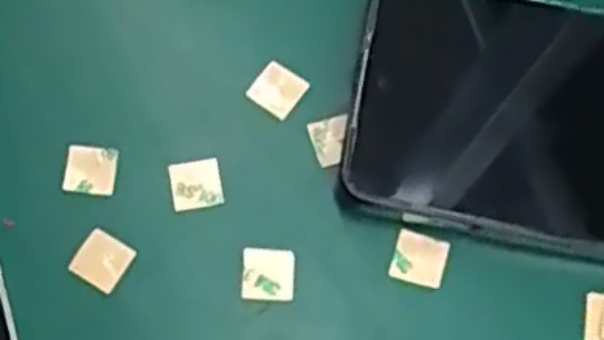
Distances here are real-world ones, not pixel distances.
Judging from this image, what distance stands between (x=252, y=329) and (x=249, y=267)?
0.02 metres

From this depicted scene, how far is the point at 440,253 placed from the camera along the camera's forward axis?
0.28m

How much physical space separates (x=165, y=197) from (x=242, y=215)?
2.5 centimetres

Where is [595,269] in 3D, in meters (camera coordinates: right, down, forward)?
(0.086, 0.029, 0.278)

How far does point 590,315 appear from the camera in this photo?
0.898ft

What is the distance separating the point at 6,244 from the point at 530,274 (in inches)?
6.18

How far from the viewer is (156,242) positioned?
275mm

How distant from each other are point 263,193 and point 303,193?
0.041 feet

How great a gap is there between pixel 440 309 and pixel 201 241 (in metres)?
0.07

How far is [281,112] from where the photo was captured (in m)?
0.29

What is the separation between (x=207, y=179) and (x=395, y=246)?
61 millimetres

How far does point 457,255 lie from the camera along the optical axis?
0.914 ft

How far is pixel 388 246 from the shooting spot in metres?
0.28

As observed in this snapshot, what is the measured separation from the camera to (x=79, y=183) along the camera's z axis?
0.917ft

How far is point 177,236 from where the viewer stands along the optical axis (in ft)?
0.91

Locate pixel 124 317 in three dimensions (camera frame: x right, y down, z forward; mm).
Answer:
(-52, 44, 268)

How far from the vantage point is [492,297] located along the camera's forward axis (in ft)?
0.90

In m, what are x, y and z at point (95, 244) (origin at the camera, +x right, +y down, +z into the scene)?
(-0.063, 0.023, 0.274)
